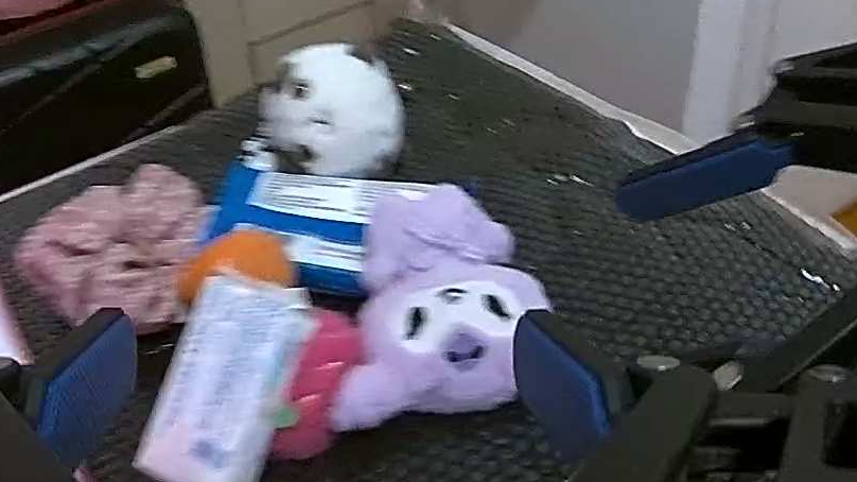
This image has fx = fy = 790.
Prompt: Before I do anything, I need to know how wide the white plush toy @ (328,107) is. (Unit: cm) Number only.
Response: 7.4

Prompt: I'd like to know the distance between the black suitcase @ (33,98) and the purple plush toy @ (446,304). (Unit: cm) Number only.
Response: 75.6

